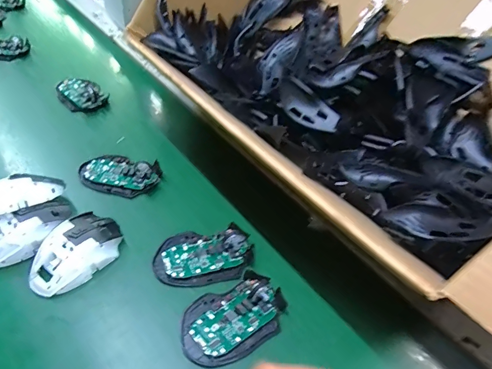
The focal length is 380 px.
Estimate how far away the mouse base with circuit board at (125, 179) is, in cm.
52.8
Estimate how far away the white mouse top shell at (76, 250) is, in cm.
43.2
